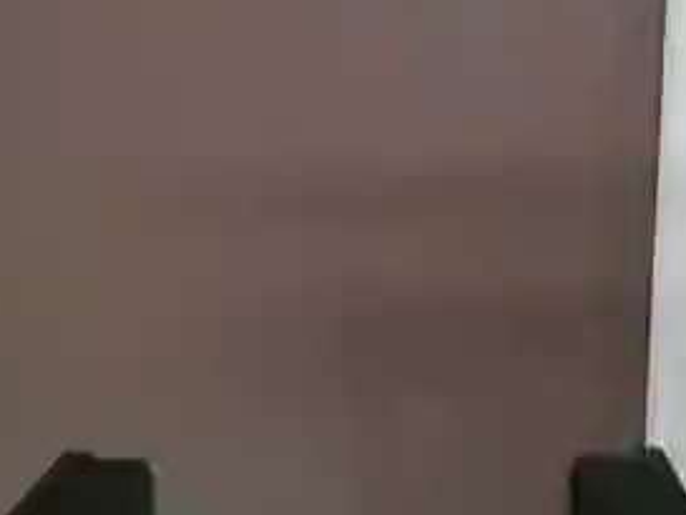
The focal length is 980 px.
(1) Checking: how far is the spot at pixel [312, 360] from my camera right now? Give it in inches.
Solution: Roughly 24.0 in
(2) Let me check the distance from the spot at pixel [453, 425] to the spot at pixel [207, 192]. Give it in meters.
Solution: Roughly 0.208 m
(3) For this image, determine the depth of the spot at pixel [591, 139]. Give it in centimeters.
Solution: Roughly 56.1 cm
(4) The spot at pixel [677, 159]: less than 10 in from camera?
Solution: No
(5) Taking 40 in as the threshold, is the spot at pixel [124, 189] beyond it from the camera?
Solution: No
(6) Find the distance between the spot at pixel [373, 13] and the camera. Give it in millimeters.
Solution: Roughly 557 mm
